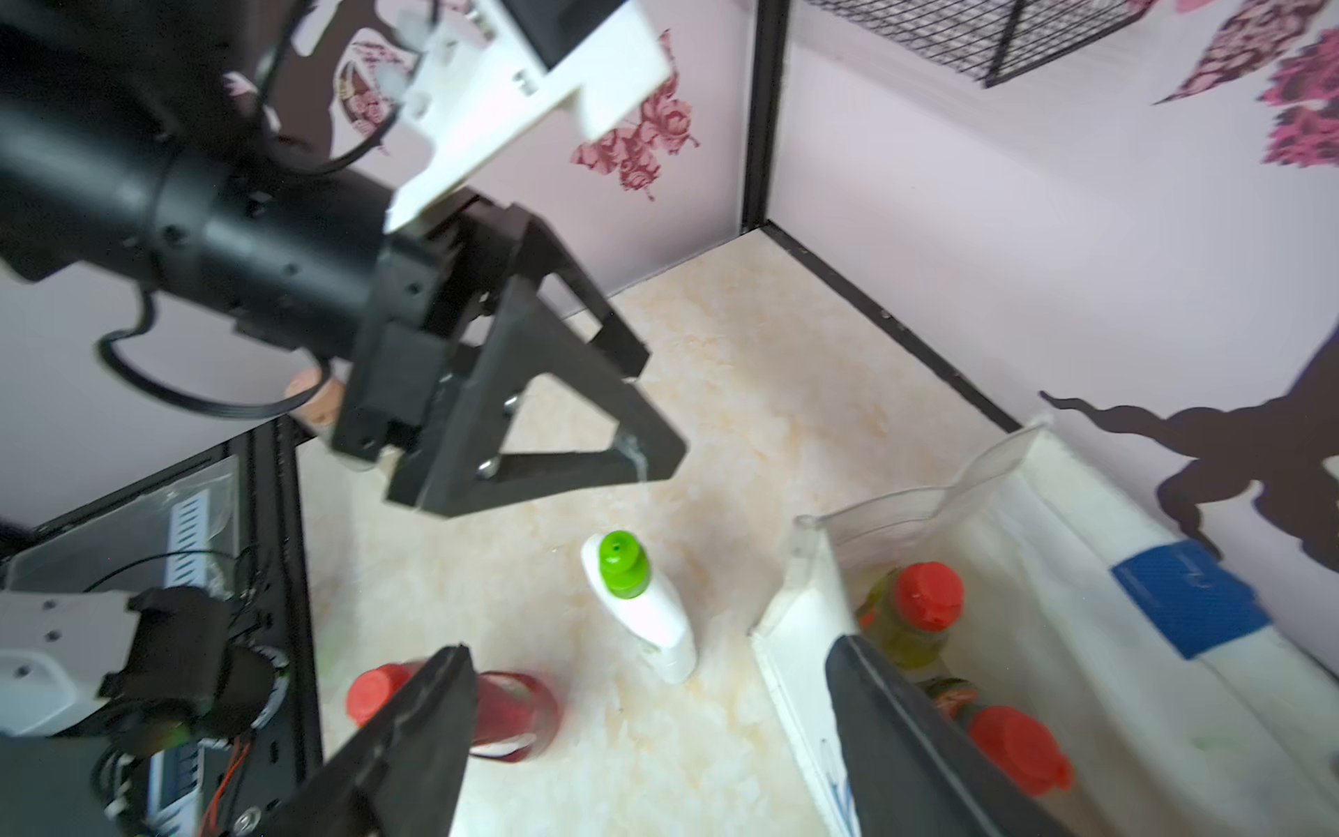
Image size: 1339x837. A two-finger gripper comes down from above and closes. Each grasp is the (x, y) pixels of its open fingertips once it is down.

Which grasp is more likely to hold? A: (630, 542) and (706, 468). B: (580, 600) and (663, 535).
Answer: B

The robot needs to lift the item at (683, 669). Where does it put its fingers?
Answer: [[597, 609], [653, 540]]

